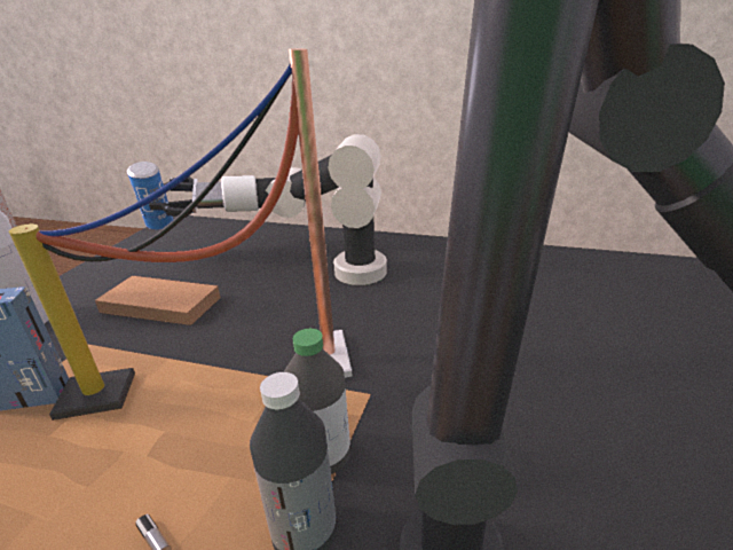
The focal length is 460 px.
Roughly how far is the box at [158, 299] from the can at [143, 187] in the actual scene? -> ~22.3 cm.
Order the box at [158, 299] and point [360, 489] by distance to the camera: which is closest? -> Point [360, 489].
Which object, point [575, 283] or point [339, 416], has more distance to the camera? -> Point [575, 283].
